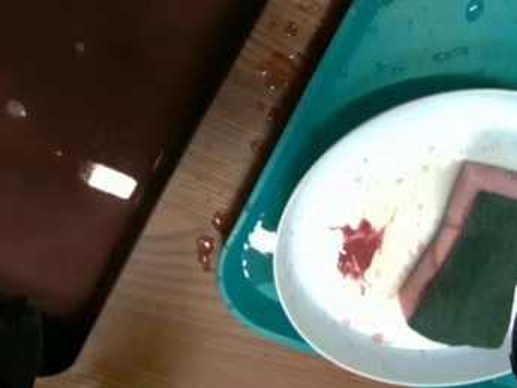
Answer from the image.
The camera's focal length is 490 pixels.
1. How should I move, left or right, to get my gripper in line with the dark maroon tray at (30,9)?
left
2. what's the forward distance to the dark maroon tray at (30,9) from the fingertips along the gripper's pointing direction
15.3 cm in the pointing direction.
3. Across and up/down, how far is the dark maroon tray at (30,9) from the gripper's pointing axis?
Go 11.1 cm left and 3.3 cm up.
